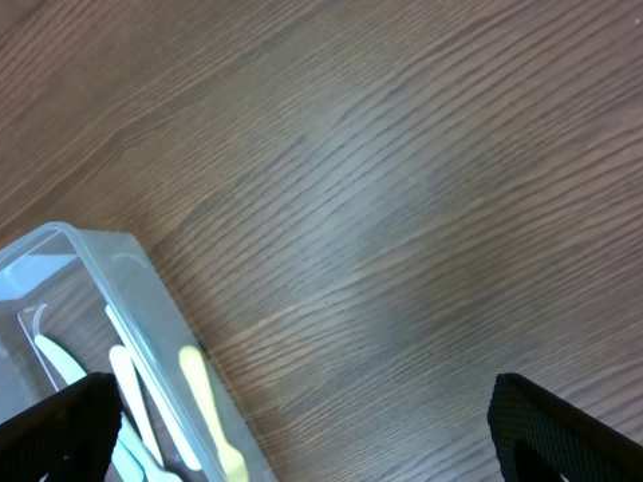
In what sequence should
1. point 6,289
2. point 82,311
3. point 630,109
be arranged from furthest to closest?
point 82,311
point 6,289
point 630,109

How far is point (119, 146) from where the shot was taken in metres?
0.400

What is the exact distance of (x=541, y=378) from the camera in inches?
13.87

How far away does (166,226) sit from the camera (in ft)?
1.301

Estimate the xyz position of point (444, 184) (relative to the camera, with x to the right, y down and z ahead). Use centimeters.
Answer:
(9.8, -4.6, 35.7)

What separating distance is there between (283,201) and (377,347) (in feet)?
0.486

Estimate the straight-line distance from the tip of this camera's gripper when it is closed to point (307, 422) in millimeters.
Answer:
316

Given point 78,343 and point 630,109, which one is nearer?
point 630,109

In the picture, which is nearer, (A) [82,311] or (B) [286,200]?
(B) [286,200]

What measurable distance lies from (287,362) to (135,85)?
29.1cm

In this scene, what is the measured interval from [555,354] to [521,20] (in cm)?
26.1

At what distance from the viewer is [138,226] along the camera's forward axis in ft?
1.315

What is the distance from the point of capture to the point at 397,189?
36.3cm

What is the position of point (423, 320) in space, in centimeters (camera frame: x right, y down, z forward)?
(8.4, 6.6, 36.4)

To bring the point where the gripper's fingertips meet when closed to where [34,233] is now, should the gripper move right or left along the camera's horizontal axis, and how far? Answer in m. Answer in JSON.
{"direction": "left", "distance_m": 0.206}

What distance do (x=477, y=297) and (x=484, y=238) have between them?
1.88 inches

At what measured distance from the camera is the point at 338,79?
365 millimetres

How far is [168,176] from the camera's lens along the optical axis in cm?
39.4

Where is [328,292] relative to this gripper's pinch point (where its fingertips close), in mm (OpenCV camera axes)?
(11, 10, 281)

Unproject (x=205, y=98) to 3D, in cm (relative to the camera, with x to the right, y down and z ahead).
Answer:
(-10.4, -12.8, 38.4)

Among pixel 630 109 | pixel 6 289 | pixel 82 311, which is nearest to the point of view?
pixel 630 109

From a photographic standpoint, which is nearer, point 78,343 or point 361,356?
point 361,356

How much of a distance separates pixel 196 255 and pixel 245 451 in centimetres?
18.6

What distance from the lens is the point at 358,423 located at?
1.237 feet

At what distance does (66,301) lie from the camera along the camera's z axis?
416mm

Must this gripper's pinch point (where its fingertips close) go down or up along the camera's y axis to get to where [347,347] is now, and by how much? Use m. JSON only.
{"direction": "down", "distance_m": 0.057}

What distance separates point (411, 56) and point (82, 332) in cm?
39.6
